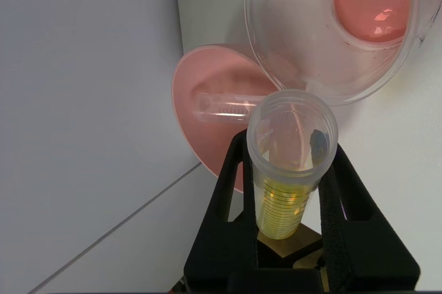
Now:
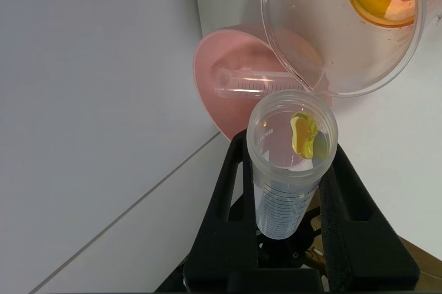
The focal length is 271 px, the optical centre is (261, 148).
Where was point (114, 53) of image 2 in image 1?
[87, 70]
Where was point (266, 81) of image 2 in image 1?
[248, 106]
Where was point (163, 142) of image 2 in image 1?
[135, 172]
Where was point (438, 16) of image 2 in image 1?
[421, 39]
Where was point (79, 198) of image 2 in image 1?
[28, 233]
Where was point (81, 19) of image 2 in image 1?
[52, 31]
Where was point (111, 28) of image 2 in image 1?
[85, 45]
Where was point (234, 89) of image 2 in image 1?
[215, 113]
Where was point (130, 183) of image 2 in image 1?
[94, 216]
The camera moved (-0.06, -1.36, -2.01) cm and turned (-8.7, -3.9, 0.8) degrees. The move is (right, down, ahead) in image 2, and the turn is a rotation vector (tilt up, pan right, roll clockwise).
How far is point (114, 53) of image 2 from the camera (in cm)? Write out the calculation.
In image 1: (87, 70)
Lens distortion: small
With the camera's turn undone = (87, 70) rotated by (8.7, 3.9, -0.8) degrees = (102, 30)
Parallax in y = 30 - 53 = -23 px
Pixels from centre = 30 - 148 = -118 px
Depth = (focal length × move down - pixels from centre × move ahead) / parallax = (271 × (-1.36) - (-118) × (-2.01)) / (-23) = (-368.56 - 237.18) / (-23) = -605.74 / (-23) = 26.3 cm
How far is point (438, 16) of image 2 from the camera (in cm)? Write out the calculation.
In image 1: (421, 39)
Lens distortion: small
With the camera's turn undone = (421, 39) rotated by (8.7, 3.9, -0.8) degrees = (459, -22)
Parallax in y = -22 - 16 = -38 px
Pixels from centre = -22 - 148 = -170 px
Depth = (focal length × move down - pixels from centre × move ahead) / parallax = (271 × (-1.36) - (-170) × (-2.01)) / (-38) = (-368.56 - 341.7) / (-38) = -710.26 / (-38) = 18.7 cm
